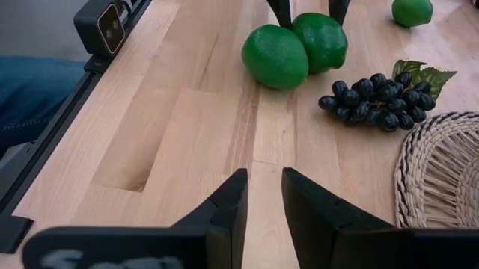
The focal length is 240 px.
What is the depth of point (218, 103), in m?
0.276
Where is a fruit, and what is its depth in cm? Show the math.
Pixel: (328, 103)
Opposite edges: (318, 102), (337, 102)
Apparent size = 337 - 318 = 19 px
Physical size: about 2.1 cm
Depth = focal length * physical size / apparent size = 240 * 2.1 / 19 = 26.5 cm
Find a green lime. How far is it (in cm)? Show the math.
Pixel: (273, 53)
Opposite edges: (243, 46), (307, 67)
Apparent size = sqrt((307 - 243)^2 + (67 - 46)^2) = 67 px
Physical size: about 7.6 cm
Depth = focal length * physical size / apparent size = 240 * 7.6 / 67 = 27.2 cm
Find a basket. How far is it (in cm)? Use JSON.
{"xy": [436, 172], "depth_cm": 26.5}
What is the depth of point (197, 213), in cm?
6.5
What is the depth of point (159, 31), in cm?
32.9
